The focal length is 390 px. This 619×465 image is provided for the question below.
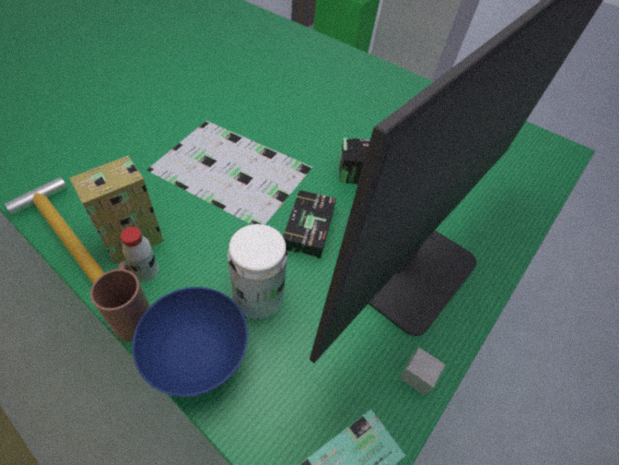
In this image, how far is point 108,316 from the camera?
523mm

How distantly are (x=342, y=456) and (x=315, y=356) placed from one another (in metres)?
0.115

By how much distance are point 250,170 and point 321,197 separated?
18.3cm

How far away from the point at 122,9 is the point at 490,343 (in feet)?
5.811

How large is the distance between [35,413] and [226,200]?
3.478 feet

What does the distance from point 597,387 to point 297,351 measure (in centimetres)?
139.2

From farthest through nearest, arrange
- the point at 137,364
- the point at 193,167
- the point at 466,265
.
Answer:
the point at 193,167 → the point at 466,265 → the point at 137,364

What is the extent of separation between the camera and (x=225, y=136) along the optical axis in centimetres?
91.3

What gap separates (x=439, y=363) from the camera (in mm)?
586

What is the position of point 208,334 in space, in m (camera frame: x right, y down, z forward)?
(-0.161, 0.162, 0.608)

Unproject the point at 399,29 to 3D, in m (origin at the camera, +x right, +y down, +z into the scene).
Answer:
(0.499, -1.143, 2.273)

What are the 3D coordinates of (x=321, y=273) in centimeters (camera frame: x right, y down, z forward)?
(2.0, 7.3, 70.6)

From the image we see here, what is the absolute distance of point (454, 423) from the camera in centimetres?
134.8

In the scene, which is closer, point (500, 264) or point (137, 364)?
point (137, 364)

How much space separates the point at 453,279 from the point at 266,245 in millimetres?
361

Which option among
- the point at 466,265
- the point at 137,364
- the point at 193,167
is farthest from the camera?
the point at 193,167

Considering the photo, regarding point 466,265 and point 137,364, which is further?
point 466,265

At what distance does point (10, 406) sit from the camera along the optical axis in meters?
1.203

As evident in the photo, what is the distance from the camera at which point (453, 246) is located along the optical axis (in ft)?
2.499

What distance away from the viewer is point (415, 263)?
0.729 metres

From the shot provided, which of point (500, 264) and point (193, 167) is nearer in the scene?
point (500, 264)

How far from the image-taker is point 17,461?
3.260 feet

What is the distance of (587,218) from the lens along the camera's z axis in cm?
200.2
